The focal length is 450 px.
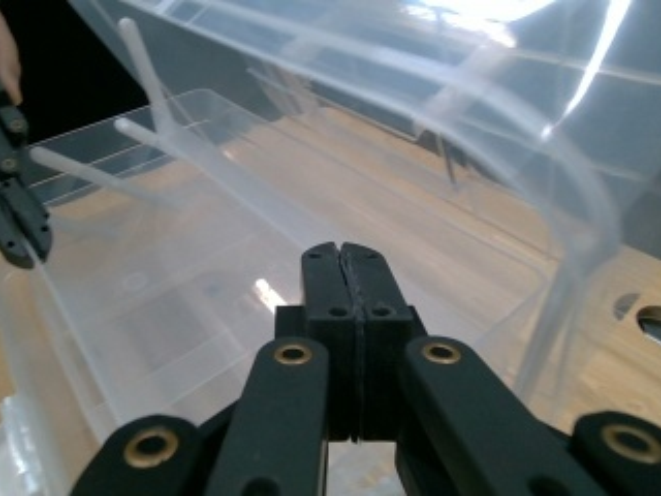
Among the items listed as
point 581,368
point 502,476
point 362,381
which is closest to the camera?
point 502,476

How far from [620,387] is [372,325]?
35.6cm

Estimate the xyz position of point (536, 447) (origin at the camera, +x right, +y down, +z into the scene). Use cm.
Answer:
(2.4, 2.3, 5.3)

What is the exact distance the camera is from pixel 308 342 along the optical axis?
7.4cm

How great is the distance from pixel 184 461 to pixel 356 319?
0.04m

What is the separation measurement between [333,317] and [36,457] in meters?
0.21

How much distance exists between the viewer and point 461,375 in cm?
6.7

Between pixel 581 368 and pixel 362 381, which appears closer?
pixel 362 381

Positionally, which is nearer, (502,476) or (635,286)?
(502,476)

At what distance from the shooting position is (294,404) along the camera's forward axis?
0.06 m

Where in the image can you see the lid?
(381, 83)

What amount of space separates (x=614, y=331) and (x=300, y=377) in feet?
1.34

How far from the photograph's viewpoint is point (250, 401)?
6.0cm

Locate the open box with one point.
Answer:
(174, 311)

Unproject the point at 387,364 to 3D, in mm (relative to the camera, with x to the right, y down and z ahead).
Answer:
(10, 21, 81)

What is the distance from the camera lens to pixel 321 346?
73 millimetres

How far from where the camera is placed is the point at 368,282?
3.71 inches

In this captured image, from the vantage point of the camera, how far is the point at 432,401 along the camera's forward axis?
62mm

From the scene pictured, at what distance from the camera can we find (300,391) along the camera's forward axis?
0.205ft
